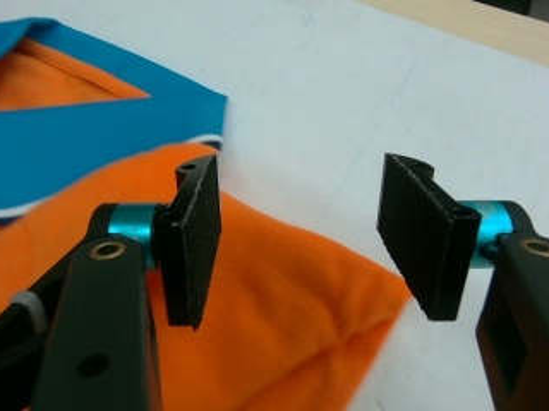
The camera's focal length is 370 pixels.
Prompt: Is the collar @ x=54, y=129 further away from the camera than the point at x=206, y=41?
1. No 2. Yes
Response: 1.

